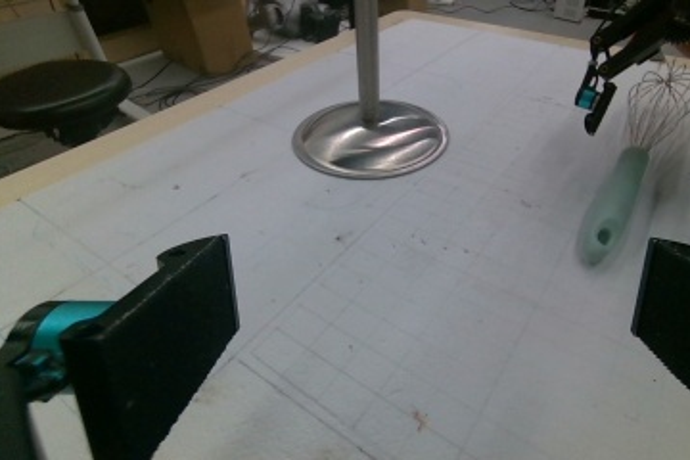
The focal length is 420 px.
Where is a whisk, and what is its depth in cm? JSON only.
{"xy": [662, 98], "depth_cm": 46.2}
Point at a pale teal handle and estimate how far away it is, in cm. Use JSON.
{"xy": [608, 213], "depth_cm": 28.0}
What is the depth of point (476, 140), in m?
0.396
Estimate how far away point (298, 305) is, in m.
0.252
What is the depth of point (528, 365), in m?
0.222
